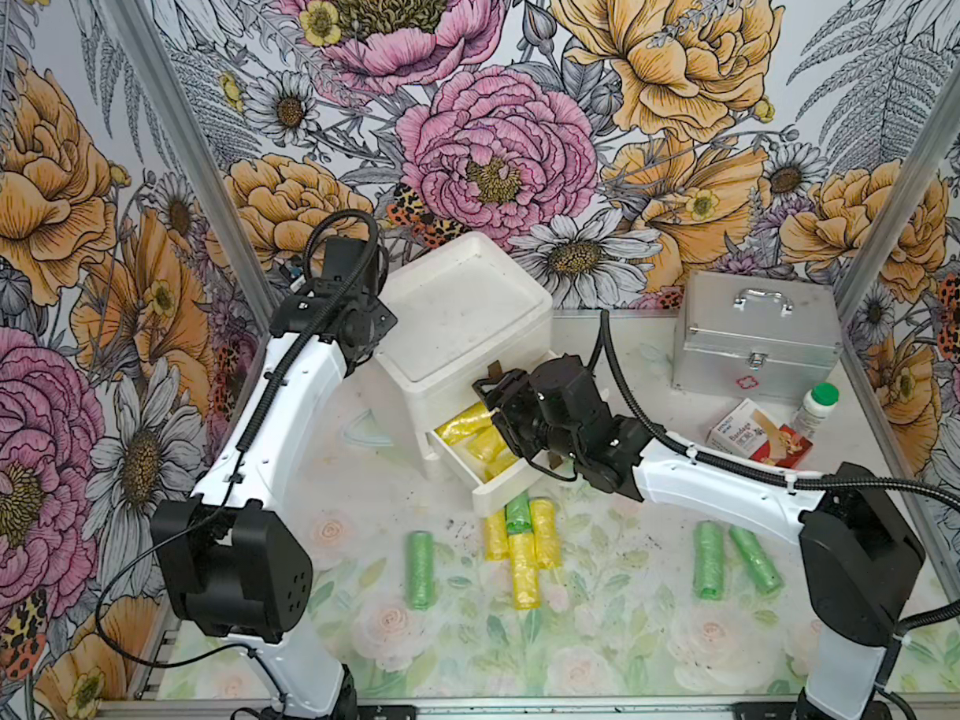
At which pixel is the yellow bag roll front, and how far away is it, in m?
(524, 547), 0.899 m
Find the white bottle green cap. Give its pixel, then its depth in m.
(820, 401), 0.982 m
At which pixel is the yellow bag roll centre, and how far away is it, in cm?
(545, 550), 88.6 cm
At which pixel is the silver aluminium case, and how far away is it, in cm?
(735, 334), 100.0 cm
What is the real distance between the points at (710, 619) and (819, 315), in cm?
53.9
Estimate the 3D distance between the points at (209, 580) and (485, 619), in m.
0.455
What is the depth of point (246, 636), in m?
0.514
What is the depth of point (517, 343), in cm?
88.7
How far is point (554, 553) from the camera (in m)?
0.891
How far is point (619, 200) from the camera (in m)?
1.076
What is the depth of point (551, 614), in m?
0.857
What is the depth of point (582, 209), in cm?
108.7
